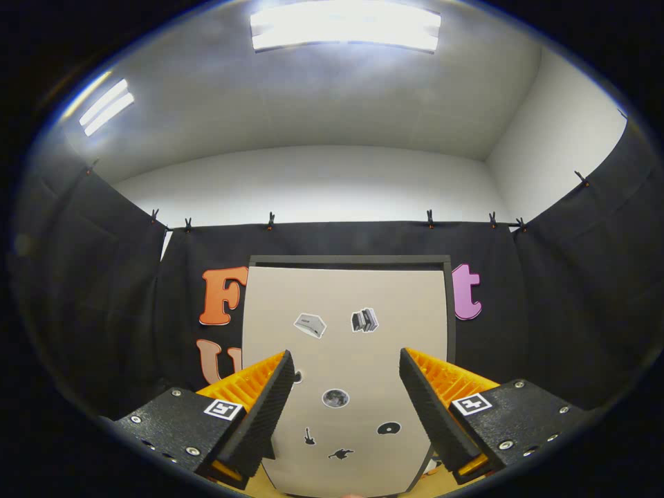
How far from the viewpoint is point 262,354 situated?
32.8cm

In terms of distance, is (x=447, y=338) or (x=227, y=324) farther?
(x=227, y=324)

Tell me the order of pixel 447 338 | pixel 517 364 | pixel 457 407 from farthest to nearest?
pixel 517 364
pixel 447 338
pixel 457 407

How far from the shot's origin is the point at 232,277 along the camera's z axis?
0.839m

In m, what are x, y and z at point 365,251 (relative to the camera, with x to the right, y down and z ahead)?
(0.136, 0.011, 0.914)

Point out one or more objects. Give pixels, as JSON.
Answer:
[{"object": "black disc", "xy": [389, 428]}]

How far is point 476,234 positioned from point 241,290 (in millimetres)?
1092

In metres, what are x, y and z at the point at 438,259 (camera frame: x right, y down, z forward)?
(0.193, 0.021, 0.379)

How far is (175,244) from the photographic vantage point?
0.917 metres

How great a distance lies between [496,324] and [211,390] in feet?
3.514

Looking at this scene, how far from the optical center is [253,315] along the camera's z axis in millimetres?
363

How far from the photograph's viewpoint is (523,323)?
71.2cm

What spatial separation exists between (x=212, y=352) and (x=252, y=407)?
0.875 m

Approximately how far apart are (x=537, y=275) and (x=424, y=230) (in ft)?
2.071

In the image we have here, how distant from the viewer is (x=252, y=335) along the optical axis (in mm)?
347

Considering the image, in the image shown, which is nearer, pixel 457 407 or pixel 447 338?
pixel 457 407

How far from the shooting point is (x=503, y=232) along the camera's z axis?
919 mm

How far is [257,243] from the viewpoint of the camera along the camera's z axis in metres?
0.918
